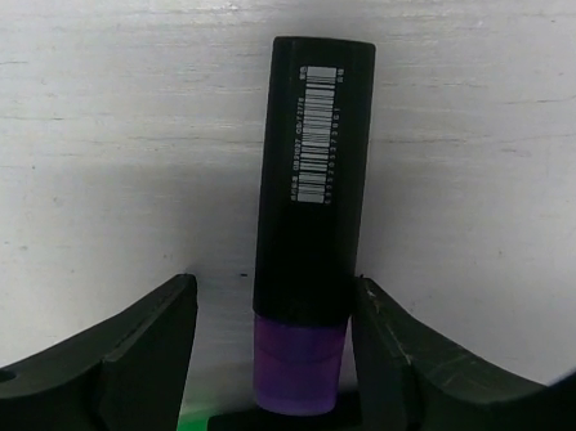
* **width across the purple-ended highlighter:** 25 millimetres.
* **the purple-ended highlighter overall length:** 99 millimetres.
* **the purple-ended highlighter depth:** 115 millimetres.
